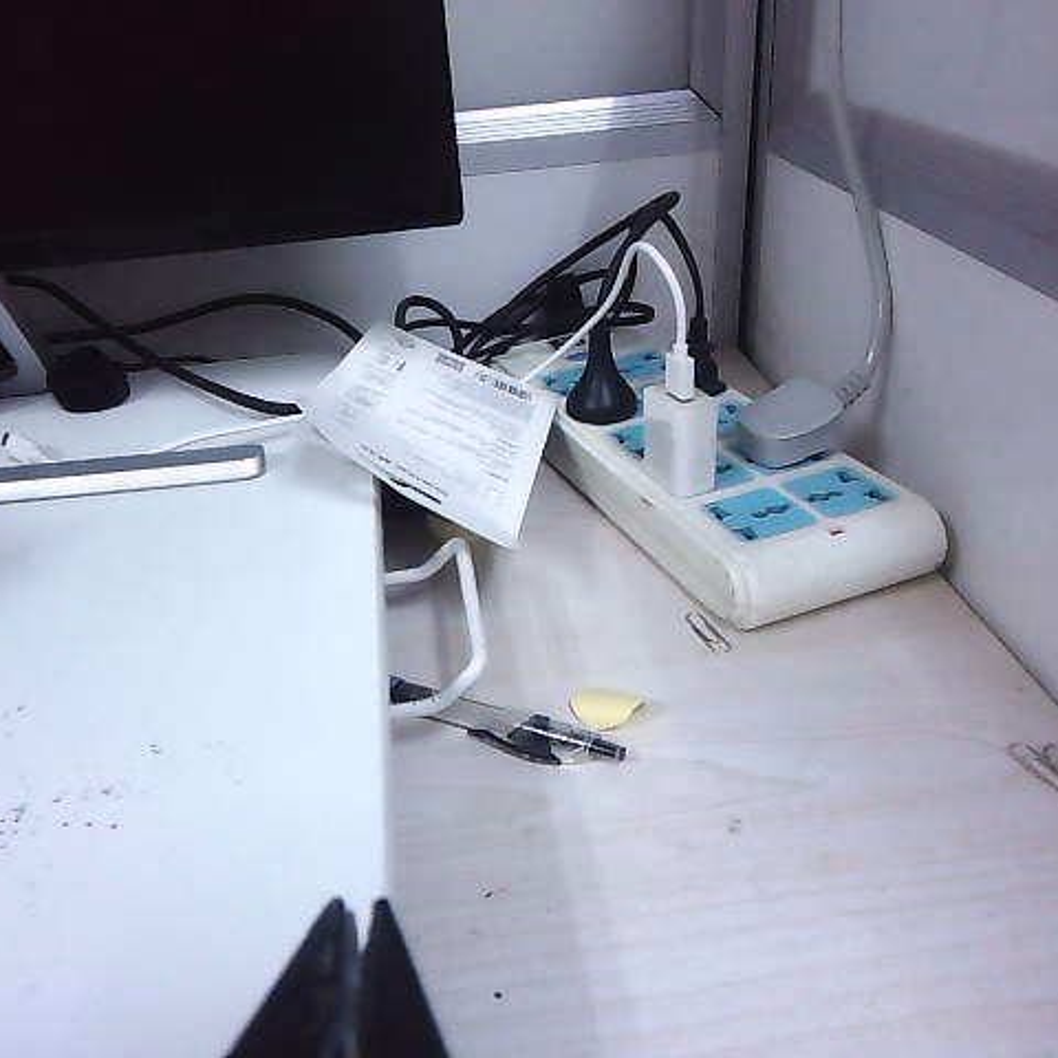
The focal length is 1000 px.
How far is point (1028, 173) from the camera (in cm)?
35.6
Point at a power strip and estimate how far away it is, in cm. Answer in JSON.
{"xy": [750, 499], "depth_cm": 42.6}
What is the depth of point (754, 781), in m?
0.334
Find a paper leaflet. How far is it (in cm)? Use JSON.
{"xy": [435, 433], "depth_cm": 45.3}
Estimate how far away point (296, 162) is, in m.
0.421
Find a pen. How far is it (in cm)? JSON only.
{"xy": [530, 737], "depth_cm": 35.3}
